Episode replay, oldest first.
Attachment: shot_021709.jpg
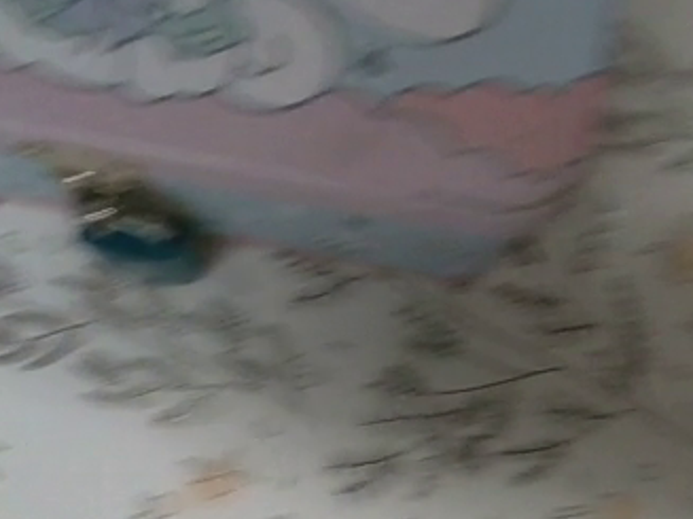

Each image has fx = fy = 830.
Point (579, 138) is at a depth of 13.8 cm.
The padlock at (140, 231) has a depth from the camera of 17.6 cm.
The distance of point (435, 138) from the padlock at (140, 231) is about 7.1 cm.
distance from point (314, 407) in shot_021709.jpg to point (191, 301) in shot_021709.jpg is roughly 4.1 cm
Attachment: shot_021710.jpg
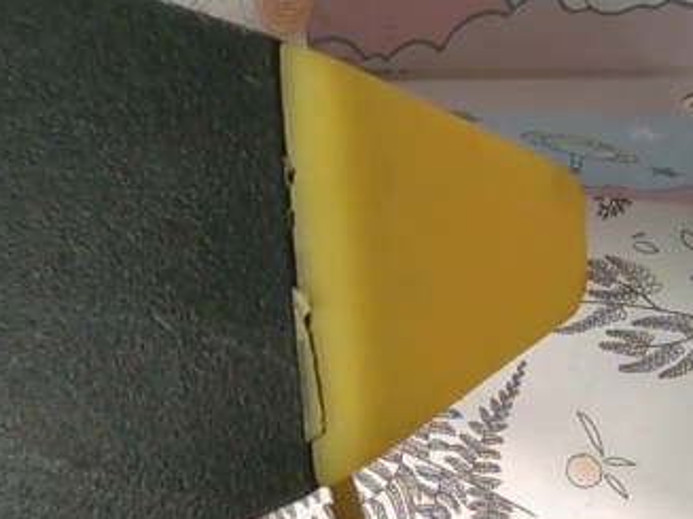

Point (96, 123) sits 6.3 cm from the camera.
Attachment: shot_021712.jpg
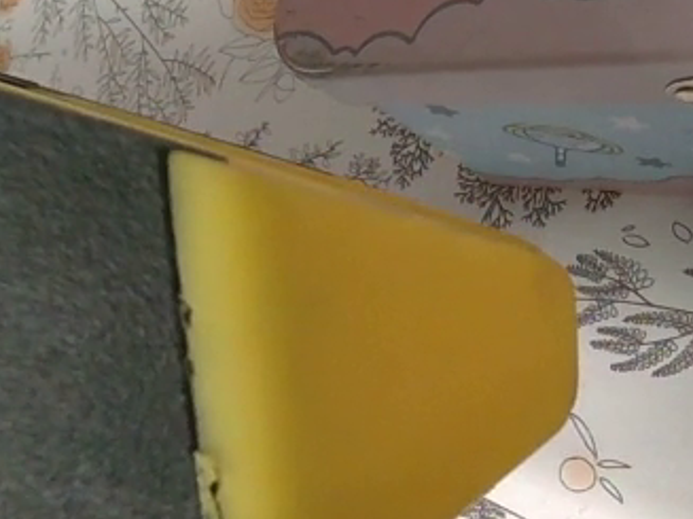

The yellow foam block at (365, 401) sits 5.6 cm from the camera.
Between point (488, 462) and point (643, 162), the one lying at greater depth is point (643, 162).
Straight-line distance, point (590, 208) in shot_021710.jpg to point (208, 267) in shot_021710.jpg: 15.7 cm.
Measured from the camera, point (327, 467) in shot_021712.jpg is 5.4 cm away.
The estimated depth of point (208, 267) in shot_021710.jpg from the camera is 6.5 cm.
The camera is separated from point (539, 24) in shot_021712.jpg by 12.7 cm.
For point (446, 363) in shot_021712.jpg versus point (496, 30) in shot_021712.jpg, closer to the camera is point (446, 363) in shot_021712.jpg.
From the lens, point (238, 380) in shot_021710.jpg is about 6.5 cm away.
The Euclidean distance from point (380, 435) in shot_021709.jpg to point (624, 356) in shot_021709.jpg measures 6.4 cm.
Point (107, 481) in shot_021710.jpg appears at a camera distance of 6.5 cm.
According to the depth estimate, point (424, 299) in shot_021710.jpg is 6.8 cm from the camera.
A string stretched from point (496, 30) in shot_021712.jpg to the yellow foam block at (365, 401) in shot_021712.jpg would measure 9.0 cm.
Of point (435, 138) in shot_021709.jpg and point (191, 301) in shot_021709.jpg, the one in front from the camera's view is point (435, 138) in shot_021709.jpg.
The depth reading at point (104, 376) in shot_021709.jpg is 20.5 cm.
